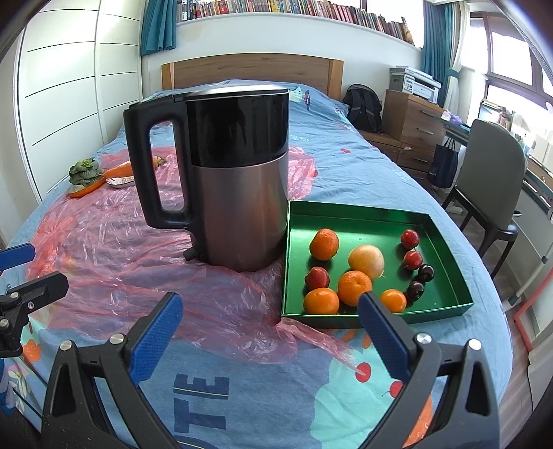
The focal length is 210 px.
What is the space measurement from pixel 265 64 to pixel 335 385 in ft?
6.268

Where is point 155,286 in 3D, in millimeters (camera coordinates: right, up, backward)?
(-159, -76, -257)

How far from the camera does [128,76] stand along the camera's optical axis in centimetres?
116.0

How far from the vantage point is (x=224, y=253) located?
10.97 inches

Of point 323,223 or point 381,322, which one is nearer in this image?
point 381,322

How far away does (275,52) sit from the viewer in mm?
1265

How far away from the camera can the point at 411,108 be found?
1.165 m

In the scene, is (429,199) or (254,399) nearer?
(254,399)

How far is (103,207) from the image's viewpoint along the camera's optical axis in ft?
1.316

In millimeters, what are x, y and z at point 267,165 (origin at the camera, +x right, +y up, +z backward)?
(-2, 69, -216)

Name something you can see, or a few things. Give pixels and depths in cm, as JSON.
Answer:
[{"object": "green tray", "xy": [375, 229], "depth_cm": 36.1}, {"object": "bed", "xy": [277, 397], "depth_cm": 16.1}, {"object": "kettle", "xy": [238, 180], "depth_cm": 21.3}]

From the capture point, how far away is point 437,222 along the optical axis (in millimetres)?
381

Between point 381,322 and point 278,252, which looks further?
point 278,252

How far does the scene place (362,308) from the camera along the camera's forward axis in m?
0.102

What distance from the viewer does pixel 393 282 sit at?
0.896ft

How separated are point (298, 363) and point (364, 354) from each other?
0.077 meters

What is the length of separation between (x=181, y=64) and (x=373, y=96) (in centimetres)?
167.7

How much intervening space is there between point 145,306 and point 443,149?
1.844 meters
